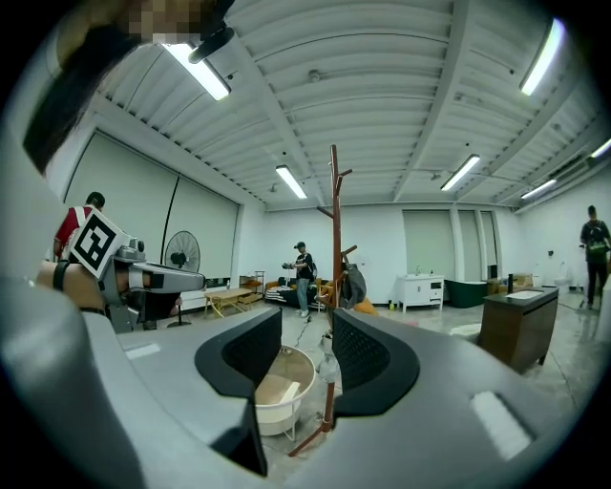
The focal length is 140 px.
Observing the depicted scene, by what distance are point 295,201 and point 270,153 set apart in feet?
6.690

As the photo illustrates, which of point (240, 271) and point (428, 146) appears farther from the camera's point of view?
point (240, 271)

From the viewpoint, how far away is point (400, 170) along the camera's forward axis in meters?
2.384

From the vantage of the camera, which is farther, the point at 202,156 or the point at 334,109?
the point at 202,156

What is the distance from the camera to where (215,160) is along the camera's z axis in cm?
234.3

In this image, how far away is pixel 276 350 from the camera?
98 mm

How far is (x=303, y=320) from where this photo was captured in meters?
2.452

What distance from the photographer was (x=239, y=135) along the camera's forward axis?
5.874 ft

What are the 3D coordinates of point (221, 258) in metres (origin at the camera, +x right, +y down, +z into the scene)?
(-2.038, 0.469, 3.208)

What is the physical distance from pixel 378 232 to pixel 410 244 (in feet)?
2.960

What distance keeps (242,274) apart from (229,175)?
2.481 m

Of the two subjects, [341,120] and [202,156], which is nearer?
[341,120]

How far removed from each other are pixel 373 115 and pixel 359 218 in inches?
101.89

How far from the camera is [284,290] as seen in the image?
3.239m

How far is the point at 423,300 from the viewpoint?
251.7 centimetres

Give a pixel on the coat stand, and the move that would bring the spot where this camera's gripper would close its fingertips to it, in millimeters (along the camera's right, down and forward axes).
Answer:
[334, 216], offset (135, -154, 516)

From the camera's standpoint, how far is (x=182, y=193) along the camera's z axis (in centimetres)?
222.4

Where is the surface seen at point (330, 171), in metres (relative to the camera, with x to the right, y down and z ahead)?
(0.502, -1.352, 2.701)

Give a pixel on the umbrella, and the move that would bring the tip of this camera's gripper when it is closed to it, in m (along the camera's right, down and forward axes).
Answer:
[356, 285], offset (0.206, 0.127, 0.424)
